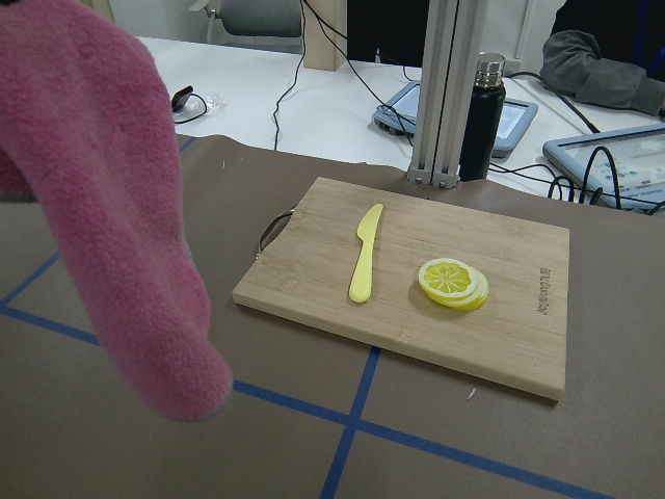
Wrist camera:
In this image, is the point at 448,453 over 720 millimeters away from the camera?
No.

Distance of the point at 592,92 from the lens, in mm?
1090 millimeters.

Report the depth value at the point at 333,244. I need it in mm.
557 millimeters.

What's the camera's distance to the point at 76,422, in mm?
410 millimeters.

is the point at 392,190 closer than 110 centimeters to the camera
Yes.

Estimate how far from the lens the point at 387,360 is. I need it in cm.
45.6 centimeters.

